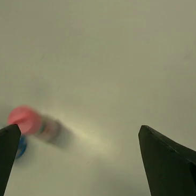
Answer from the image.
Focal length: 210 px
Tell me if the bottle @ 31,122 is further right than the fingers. No
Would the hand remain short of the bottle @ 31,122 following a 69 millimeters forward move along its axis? Yes
